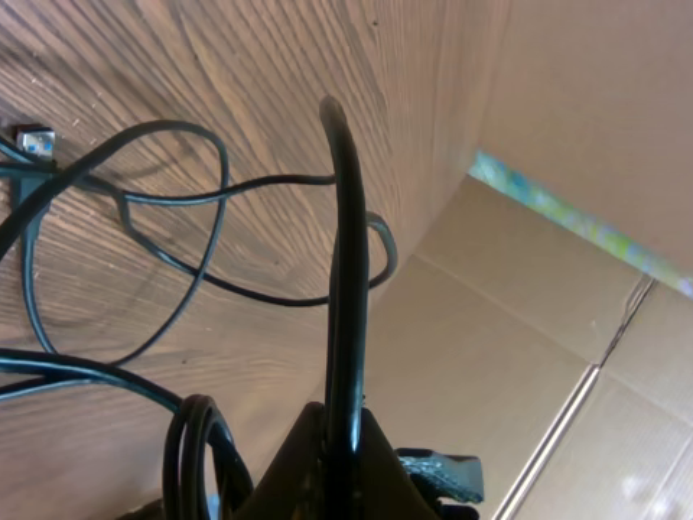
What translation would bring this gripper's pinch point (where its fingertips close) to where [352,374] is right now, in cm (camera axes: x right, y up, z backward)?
(0.3, 1.4, 1.4)

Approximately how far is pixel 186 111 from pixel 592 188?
0.80 meters

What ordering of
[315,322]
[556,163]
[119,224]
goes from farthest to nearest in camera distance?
[556,163] > [315,322] > [119,224]

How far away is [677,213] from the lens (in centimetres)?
75.1

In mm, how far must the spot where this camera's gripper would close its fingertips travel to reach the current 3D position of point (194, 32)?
194

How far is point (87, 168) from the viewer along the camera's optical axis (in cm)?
20.1

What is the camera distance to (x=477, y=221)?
101.5 cm

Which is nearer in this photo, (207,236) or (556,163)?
(207,236)

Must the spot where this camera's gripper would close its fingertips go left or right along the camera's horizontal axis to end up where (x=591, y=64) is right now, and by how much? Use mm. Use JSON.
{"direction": "right", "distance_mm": 314}

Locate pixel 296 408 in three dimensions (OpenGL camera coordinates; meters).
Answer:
(-0.097, -0.288, -0.911)

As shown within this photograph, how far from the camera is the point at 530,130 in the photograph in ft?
2.65

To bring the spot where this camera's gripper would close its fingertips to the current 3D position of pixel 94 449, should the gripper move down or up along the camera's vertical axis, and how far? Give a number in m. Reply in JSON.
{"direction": "down", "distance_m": 0.112}

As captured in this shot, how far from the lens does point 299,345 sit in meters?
0.67

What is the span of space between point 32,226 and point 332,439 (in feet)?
0.61

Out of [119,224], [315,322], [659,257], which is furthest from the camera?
[659,257]

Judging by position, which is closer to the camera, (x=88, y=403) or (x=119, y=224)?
(x=119, y=224)

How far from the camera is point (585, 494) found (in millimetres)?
855

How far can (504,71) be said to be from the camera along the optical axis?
2.339ft

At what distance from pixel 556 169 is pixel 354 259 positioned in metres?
0.88

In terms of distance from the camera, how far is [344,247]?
3.44 inches

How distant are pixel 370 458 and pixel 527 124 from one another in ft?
2.71

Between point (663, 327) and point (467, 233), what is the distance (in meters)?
0.41

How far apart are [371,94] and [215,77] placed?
19.2 centimetres

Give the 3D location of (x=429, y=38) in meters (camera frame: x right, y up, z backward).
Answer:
(0.077, 0.207, -0.437)

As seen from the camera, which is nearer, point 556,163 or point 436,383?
point 556,163

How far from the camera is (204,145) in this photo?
26.3cm

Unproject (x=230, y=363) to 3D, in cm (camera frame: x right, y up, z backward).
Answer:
(-12.2, -10.8, -49.0)
